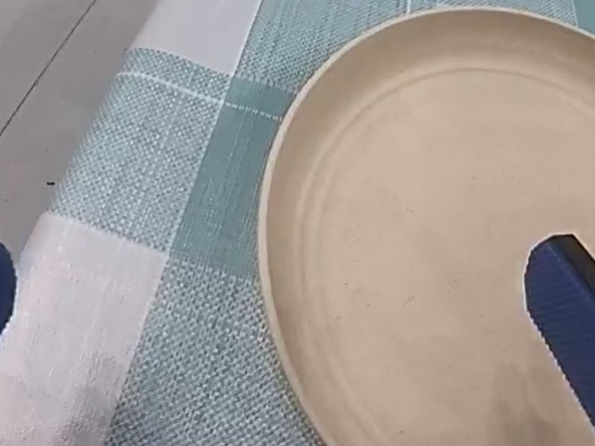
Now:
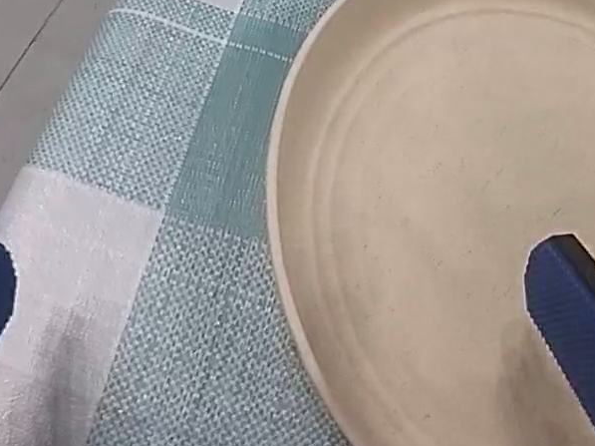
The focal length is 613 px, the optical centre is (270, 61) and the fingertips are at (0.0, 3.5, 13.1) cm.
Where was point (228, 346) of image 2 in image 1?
[225, 370]
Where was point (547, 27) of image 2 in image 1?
[520, 83]
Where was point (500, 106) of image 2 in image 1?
[476, 156]
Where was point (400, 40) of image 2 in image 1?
[381, 98]
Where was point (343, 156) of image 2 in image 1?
[327, 202]
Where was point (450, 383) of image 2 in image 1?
[428, 402]
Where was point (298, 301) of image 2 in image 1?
[286, 331]
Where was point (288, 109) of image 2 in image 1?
[278, 161]
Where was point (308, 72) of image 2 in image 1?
[296, 128]
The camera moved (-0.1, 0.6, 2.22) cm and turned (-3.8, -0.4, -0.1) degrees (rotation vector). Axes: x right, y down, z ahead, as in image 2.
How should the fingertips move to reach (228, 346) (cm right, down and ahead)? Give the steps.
In image 1: (225, 370)
Lens distortion: too large to triangulate
Depth ≈ 13.6 cm
Right of the camera ≈ -1.0 cm
Down from the camera ≈ 6.9 cm
Offset = (right, down, depth) - fingertips = (-1.0, 6.9, 13.6) - (0.0, 3.5, 13.1) = (-1.0, 3.4, 0.5) cm
Is that point where the fingertips would close? no
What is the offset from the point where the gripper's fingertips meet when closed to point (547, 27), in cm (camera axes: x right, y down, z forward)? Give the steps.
In image 1: (520, 83)
Lens distortion: too large to triangulate
Depth ≈ 21.0 cm
Right of the camera ≈ 10.3 cm
Down from the camera ≈ -1.3 cm
Offset = (right, down, depth) - fingertips = (10.3, -1.3, 21.0) - (0.0, 3.5, 13.1) = (10.3, -4.8, 7.9) cm
Is that point where the fingertips would close? no
